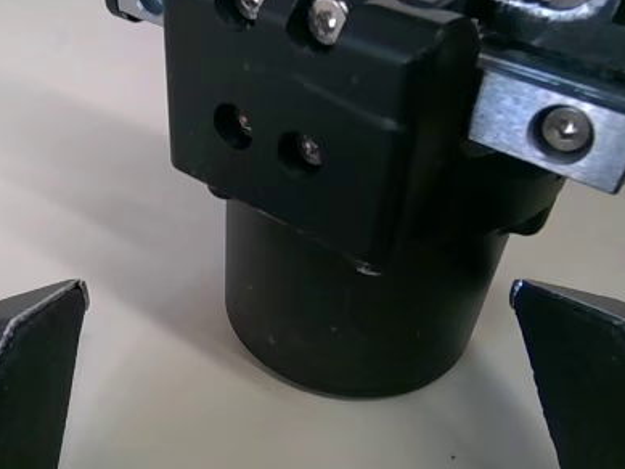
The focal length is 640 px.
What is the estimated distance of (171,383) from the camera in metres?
0.10

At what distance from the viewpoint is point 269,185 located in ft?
0.24

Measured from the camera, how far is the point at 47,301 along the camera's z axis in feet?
0.28

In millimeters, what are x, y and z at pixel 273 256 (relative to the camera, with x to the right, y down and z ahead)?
(-6, 3, 96)

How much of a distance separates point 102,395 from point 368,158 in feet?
0.20

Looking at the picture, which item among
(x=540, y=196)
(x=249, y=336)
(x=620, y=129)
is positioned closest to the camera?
(x=620, y=129)

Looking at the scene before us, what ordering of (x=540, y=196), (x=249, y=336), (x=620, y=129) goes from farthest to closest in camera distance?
(x=249, y=336) > (x=540, y=196) > (x=620, y=129)

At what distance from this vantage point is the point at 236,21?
0.07 meters

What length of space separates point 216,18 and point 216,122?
0.040ft

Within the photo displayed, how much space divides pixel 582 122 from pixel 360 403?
57 millimetres

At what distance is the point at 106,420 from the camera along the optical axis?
9.6cm

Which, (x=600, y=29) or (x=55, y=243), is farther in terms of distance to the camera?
(x=55, y=243)

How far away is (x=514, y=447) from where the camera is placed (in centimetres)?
10.0

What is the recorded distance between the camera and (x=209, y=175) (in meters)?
0.08

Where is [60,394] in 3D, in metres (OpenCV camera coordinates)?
(-0.037, 0.024, 0.090)

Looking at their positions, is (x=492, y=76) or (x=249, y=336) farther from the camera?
(x=249, y=336)

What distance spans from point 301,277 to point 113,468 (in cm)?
4.0

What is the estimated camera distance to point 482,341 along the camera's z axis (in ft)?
0.39

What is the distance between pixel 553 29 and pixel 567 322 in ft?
0.13

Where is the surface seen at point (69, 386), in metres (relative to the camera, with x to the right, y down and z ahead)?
(-0.038, 0.024, 0.096)

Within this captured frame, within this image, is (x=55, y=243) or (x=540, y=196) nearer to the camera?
(x=540, y=196)

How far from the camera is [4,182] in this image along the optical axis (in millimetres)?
142
